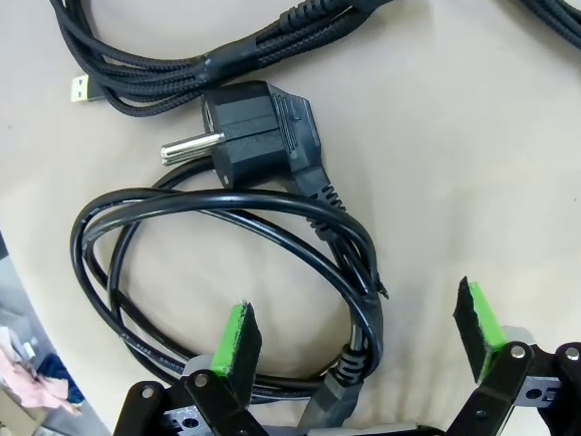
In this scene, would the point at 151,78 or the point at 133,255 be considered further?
the point at 133,255

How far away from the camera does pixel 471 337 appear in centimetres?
11.6

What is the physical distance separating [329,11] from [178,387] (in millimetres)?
125

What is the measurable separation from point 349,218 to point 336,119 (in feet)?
0.131

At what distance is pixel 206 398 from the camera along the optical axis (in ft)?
0.285

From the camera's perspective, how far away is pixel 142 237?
177mm

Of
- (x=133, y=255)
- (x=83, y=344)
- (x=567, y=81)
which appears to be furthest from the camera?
(x=83, y=344)

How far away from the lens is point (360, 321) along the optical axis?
0.147m

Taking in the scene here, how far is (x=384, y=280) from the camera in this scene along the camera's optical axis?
0.164 metres

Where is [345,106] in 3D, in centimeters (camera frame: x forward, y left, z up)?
(13.6, -2.1, 4.3)

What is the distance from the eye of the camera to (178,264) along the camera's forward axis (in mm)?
180

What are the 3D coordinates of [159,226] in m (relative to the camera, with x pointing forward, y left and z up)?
(0.172, 0.065, -0.004)

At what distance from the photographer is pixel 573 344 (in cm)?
8.3

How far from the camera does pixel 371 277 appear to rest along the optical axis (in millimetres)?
142

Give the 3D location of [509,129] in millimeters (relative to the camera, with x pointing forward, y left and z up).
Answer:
(127, -89, 36)

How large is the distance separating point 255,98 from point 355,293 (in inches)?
3.29

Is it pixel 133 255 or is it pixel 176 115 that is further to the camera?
pixel 133 255

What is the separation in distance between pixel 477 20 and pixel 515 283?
0.122 meters

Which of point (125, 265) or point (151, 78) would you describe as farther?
point (125, 265)

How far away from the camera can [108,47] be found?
0.123m

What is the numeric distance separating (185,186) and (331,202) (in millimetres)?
70

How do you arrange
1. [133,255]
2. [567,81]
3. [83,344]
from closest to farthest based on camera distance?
[567,81] < [133,255] < [83,344]

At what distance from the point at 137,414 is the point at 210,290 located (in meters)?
0.102
